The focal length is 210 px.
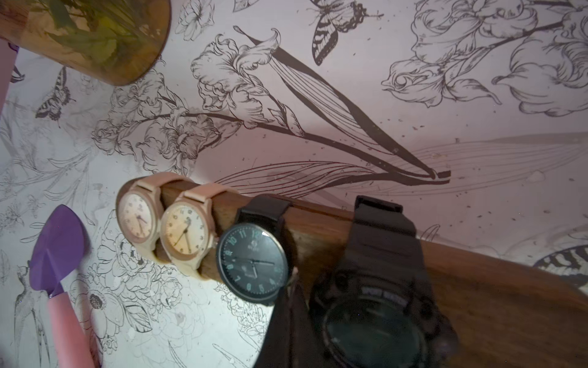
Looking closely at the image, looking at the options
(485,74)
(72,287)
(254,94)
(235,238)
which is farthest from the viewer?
(72,287)

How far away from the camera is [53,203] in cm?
29.6

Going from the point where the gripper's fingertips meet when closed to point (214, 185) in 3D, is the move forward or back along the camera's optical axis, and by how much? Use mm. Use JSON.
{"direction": "forward", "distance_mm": 32}

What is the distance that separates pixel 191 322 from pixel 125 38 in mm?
296

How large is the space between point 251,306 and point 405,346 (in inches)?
6.19

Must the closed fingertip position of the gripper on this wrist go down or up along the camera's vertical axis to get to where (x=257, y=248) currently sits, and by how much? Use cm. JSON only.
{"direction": "up", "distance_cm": 1.9}

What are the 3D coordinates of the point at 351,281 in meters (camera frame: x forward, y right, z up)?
(0.078, 0.024, -0.036)

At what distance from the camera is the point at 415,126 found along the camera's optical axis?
6.67 inches

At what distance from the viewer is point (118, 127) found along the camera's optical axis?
269mm

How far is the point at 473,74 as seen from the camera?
0.16 m

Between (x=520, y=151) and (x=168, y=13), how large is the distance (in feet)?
1.23

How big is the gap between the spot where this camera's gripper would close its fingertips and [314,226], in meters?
0.03

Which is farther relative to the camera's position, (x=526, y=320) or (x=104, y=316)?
(x=104, y=316)

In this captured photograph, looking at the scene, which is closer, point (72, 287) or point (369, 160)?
point (369, 160)

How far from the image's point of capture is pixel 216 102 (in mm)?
228

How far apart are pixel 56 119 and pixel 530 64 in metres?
0.55

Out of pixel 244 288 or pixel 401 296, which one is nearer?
pixel 401 296

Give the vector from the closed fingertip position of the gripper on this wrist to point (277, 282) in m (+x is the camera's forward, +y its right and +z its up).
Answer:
(0.007, -0.006, 0.004)

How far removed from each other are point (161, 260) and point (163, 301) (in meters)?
0.13

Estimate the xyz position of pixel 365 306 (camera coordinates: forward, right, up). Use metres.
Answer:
(0.076, 0.028, -0.043)

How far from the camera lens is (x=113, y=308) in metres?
0.25

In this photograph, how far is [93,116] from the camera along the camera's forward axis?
0.28m

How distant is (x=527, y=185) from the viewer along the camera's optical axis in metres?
0.15

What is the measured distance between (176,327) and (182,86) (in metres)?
0.25

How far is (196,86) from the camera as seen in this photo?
0.24 meters

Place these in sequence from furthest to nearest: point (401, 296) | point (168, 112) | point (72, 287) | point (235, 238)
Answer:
point (72, 287) > point (168, 112) > point (235, 238) > point (401, 296)

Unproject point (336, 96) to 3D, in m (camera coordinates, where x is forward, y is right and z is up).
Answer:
(0.190, 0.044, 0.072)
